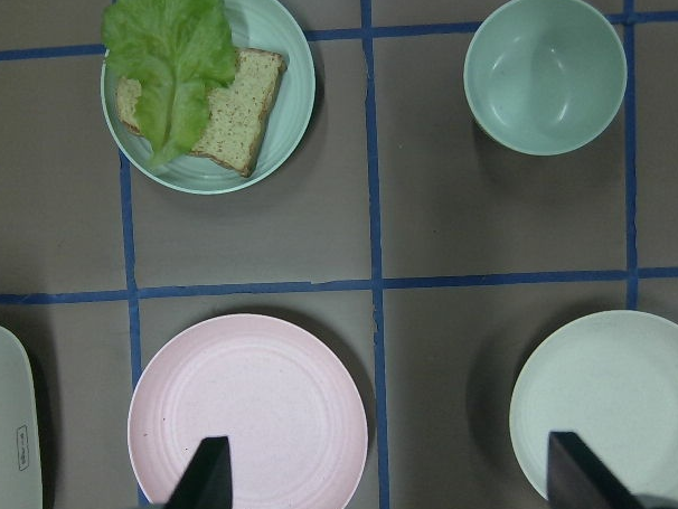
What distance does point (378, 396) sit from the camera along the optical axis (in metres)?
0.505

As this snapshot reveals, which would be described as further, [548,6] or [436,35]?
[436,35]

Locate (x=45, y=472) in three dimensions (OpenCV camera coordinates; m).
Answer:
(-0.297, 0.221, 0.524)

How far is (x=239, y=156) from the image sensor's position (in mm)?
477

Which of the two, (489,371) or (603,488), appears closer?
(603,488)

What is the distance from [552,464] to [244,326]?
0.383 metres

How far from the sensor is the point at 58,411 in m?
0.522

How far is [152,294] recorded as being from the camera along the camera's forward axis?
51.4cm

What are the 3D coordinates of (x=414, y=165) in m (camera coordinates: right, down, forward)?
(0.072, -0.086, 0.496)

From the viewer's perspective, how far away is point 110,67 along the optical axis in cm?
45.0

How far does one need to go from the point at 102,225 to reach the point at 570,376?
47.4cm

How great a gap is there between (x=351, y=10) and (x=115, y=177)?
279mm

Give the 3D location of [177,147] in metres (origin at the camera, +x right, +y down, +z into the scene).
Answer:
(-0.147, -0.098, 0.474)

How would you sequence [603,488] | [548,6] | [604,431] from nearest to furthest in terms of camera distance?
[603,488] < [548,6] < [604,431]

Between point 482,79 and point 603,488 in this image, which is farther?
point 482,79

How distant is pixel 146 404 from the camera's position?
501 millimetres

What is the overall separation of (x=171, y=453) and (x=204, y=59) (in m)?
0.376

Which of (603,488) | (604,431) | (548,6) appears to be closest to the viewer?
(603,488)

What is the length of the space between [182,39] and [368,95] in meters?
0.175

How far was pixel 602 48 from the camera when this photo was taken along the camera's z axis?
442 millimetres

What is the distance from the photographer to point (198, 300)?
20.16 inches

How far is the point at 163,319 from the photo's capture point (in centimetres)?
51.4

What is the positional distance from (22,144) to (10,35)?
0.108 metres
